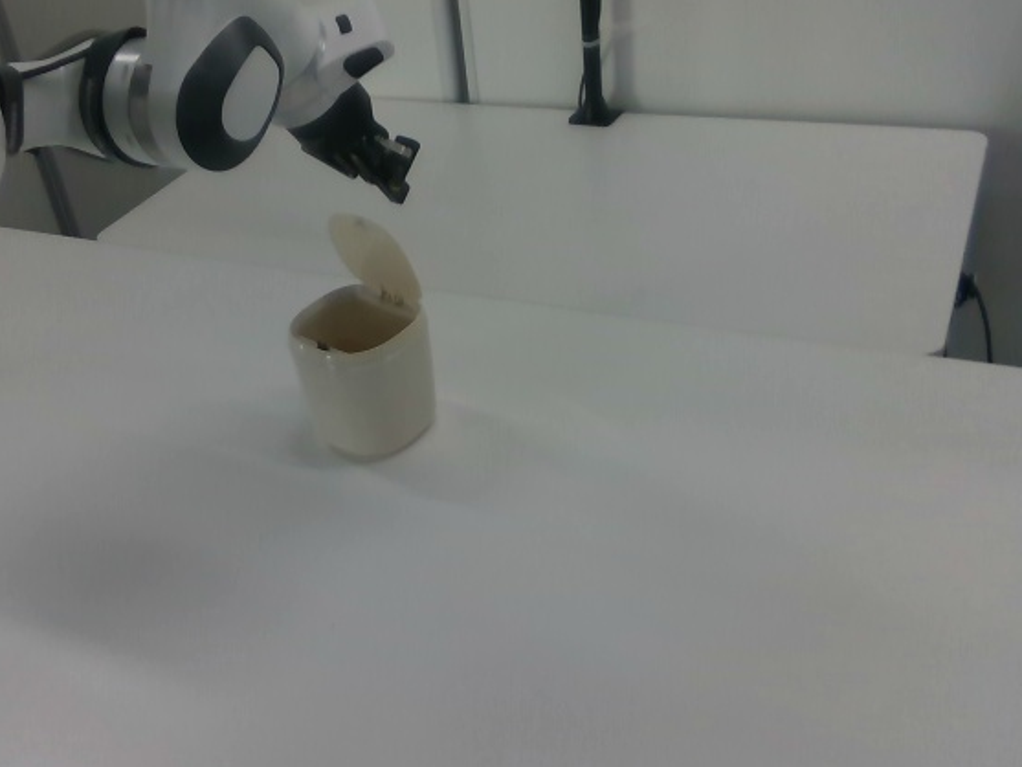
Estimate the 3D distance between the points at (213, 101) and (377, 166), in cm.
26.0
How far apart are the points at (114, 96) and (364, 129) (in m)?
0.229
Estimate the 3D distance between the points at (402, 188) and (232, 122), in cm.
28.8
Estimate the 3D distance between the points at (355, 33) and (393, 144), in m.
0.119
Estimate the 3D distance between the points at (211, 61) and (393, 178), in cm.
26.9
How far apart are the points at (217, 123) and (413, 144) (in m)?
0.237
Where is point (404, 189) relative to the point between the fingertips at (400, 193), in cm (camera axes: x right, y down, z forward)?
0.4, -0.1, -1.7
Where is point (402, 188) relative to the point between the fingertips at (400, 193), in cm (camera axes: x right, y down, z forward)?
0.2, -0.2, -2.4
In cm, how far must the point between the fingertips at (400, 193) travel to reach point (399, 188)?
2.9
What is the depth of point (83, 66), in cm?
83.3
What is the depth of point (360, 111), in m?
0.954
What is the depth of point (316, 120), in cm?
93.6
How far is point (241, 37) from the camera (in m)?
0.804
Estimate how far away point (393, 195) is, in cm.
107.2
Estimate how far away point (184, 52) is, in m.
0.788
